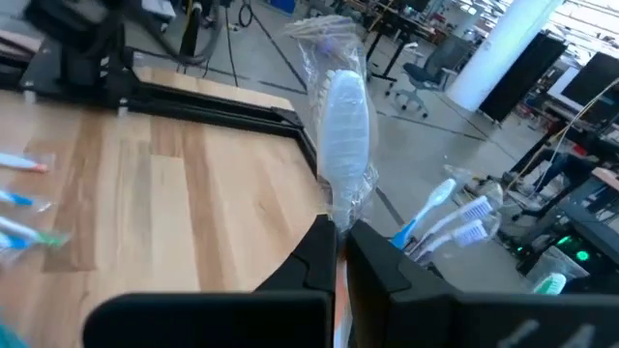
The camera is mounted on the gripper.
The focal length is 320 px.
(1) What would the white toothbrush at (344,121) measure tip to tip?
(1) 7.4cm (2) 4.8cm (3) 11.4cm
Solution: 2
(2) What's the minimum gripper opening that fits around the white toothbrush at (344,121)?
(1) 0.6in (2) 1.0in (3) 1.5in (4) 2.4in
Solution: 1
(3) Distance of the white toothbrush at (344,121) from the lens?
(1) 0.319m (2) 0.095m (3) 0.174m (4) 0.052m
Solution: 2
